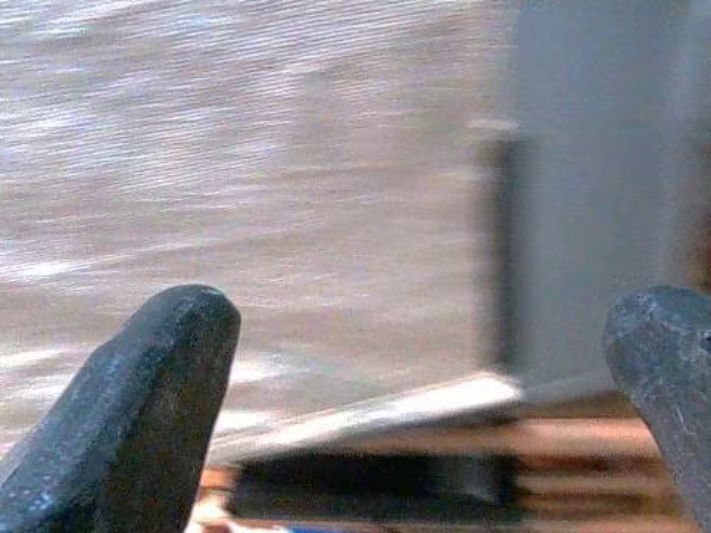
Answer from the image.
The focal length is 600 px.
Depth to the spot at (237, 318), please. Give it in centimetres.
10.7 cm
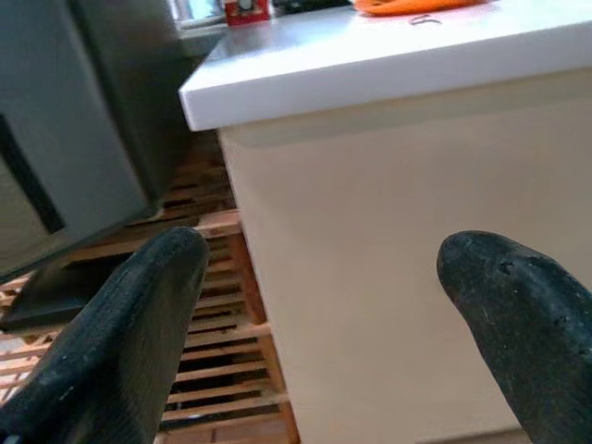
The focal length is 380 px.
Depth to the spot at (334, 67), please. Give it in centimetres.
30.1 cm
